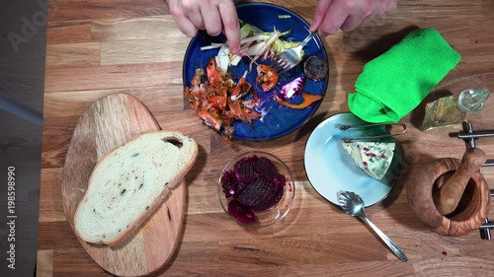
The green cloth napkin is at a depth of 39.7in.
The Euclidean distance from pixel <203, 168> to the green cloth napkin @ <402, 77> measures 13.6in.
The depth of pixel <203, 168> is 42.9in.
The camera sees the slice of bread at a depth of 42.3in.
